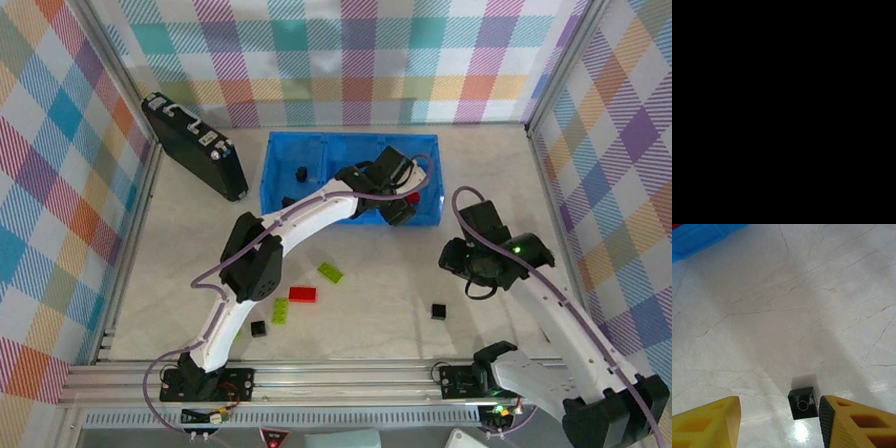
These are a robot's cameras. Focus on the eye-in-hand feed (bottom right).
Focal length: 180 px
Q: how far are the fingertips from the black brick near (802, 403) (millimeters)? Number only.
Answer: 144
